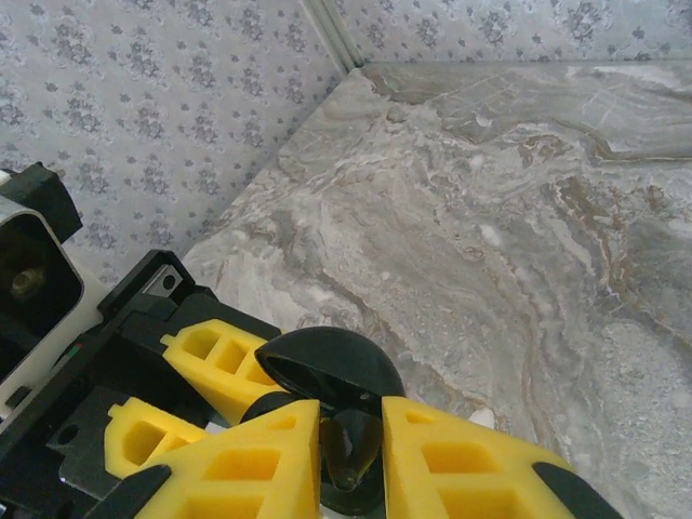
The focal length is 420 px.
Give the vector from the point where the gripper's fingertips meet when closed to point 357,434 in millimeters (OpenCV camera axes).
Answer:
(1, 2, -2)

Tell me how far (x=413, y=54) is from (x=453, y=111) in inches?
8.06

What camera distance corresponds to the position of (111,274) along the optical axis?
65.8cm

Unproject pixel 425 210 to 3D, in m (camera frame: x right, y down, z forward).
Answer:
(0.087, -0.055, 0.475)

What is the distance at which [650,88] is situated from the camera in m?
0.42

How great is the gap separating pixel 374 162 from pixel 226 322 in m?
0.46

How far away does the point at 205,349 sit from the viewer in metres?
0.14

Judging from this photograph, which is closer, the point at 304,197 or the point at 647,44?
the point at 647,44

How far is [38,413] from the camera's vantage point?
0.13 m

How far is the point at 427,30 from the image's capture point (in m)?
0.64

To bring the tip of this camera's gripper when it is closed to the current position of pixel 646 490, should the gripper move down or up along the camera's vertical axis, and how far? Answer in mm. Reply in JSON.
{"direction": "down", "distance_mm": 104}

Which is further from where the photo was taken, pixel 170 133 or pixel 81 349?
pixel 170 133

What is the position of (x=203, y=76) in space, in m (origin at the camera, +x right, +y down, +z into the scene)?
(-0.225, -0.285, 0.654)

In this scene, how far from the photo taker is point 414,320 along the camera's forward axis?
400mm

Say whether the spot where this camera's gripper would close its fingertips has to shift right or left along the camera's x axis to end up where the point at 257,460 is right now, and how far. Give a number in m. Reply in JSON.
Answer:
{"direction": "left", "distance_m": 0.016}

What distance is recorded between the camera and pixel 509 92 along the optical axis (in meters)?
0.52

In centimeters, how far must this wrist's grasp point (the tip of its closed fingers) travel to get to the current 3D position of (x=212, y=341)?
6.7

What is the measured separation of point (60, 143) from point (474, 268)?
0.55 metres

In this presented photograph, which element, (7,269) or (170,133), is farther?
(170,133)

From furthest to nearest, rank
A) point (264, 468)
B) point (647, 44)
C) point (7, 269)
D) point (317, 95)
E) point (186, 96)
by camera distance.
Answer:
point (317, 95) → point (186, 96) → point (647, 44) → point (7, 269) → point (264, 468)

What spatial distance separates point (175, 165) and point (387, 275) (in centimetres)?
42.1

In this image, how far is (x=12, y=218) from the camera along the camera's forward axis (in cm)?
11.6

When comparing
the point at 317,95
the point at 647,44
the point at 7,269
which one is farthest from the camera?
the point at 317,95

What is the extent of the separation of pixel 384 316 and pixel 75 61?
1.691 feet

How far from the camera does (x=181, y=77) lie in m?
0.63

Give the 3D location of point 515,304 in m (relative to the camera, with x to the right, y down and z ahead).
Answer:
(0.143, 0.039, 0.360)

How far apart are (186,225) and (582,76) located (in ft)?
2.00
